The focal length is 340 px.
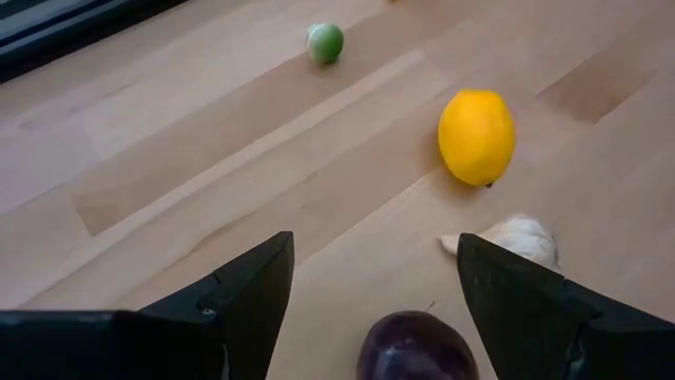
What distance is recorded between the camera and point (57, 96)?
0.257m

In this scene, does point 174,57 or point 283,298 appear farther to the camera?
point 174,57

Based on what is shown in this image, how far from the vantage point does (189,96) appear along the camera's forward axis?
26.4cm

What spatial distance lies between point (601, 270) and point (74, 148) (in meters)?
0.392

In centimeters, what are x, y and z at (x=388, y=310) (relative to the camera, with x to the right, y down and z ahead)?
(3.2, 7.7, 22.5)

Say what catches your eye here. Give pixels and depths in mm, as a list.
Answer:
- purple onion [416, 345]: 180 mm

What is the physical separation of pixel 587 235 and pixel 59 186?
383 millimetres

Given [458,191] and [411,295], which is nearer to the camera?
[411,295]

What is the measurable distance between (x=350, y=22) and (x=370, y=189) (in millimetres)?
154

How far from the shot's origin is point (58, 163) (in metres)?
0.241

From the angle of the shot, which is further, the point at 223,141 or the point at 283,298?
the point at 223,141

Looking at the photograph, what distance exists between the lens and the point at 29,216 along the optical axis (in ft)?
0.749

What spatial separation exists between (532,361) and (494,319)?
0.045 ft

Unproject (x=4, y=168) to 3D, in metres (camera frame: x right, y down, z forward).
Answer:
(-0.235, -0.018, 0.237)

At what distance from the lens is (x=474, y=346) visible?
0.727 ft

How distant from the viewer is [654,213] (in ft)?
0.858

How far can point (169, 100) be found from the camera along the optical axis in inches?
10.30

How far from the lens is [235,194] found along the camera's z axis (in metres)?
0.243
